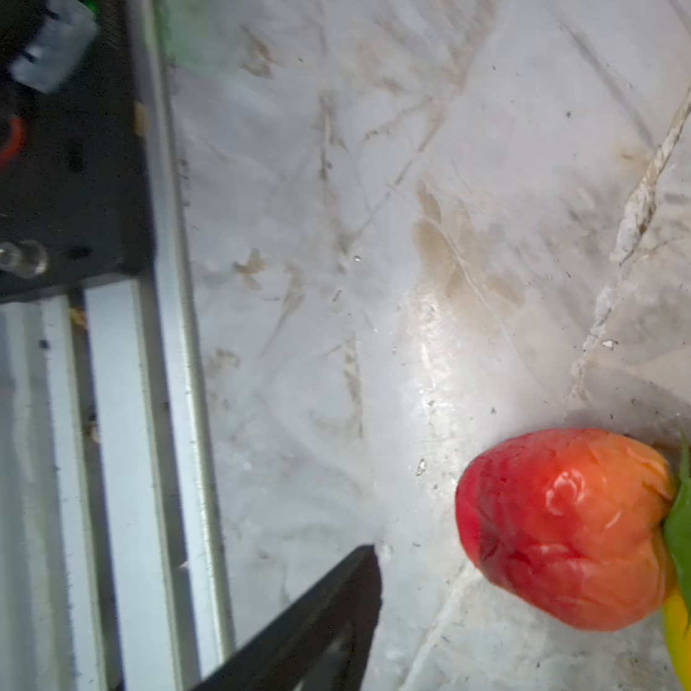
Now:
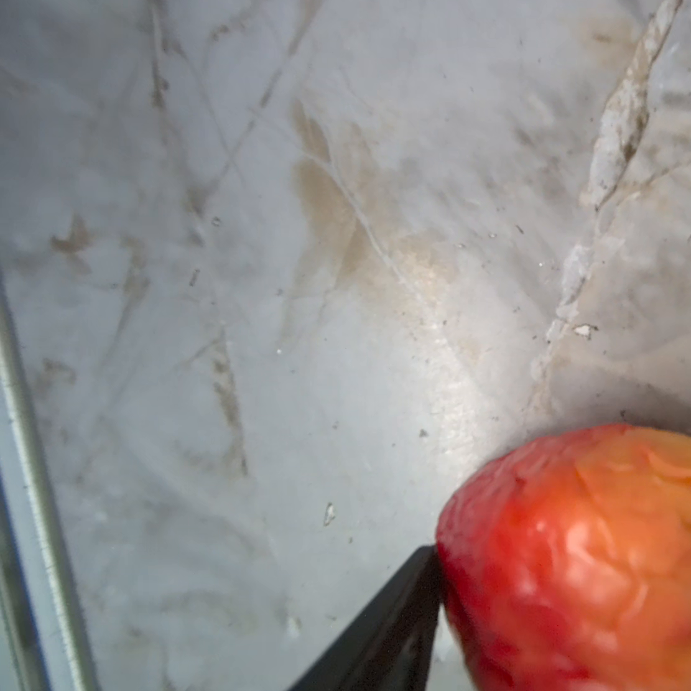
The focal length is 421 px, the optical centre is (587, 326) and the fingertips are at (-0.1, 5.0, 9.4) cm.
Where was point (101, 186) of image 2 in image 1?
[275, 230]
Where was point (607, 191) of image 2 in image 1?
[627, 253]
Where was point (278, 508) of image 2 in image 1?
[383, 462]
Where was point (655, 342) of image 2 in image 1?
[656, 353]
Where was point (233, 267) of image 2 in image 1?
[366, 290]
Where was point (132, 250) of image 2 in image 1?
[292, 274]
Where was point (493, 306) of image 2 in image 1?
[548, 325]
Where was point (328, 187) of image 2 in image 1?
[438, 239]
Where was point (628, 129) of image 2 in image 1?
[642, 214]
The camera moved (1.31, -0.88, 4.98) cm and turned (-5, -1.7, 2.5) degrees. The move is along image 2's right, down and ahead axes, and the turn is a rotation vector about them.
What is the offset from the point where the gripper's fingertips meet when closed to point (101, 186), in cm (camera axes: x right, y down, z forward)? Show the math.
In image 1: (275, 230)
Lens distortion: small
Corrected for the turn = (275, 230) rotated by (5, 1.7, -2.5) degrees = (283, 207)
Shift in x = 283 - 101 = 182 px
Pixels from centre = 283 - 587 = -304 px
Depth = (focal length * move right - pixels from centre * move ahead) / shift = (421 * 1.31 - (-304) * 4.98) / 182 = (551.51 - (-1513.92)) / 182 = 2065.43 / 182 = 11.3 cm
Right of the camera ≈ -13.1 cm
Down from the camera ≈ -3.5 cm
From the fingertips = (right, down, depth) - fingertips = (-13.1, -3.5, 11.3) - (-0.1, 5.0, 9.4) = (-13.0, -8.5, 1.9) cm
Would closing now pinch that exact spot? no
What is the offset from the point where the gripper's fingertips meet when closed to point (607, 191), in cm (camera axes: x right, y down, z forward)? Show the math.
In image 1: (627, 253)
Lens distortion: small
Corrected for the turn = (627, 253) rotated by (5, 1.7, -2.5) degrees = (636, 212)
Shift in x = 636 - 607 = 29 px
Pixels from centre = 636 - 587 = 49 px
Depth = (focal length * move right - pixels from centre * move ahead) / shift = (421 * 1.31 - 49 * 4.98) / 29 = (551.51 - 244.02) / 29 = 307.49 / 29 = 10.6 cm
Right of the camera ≈ 0.5 cm
Down from the camera ≈ -3.2 cm
From the fingertips = (right, down, depth) - fingertips = (0.5, -3.2, 10.6) - (-0.1, 5.0, 9.4) = (0.6, -8.2, 1.2) cm
Would closing now pinch that exact spot? no
